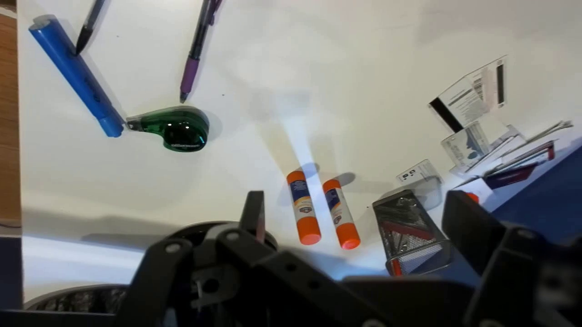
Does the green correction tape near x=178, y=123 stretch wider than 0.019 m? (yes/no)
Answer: yes
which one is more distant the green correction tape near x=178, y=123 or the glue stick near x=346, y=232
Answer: the glue stick
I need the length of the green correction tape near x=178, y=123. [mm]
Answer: 83 mm
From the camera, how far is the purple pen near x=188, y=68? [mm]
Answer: 326 mm
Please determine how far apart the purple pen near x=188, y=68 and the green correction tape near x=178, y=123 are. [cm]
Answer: 6.2 cm
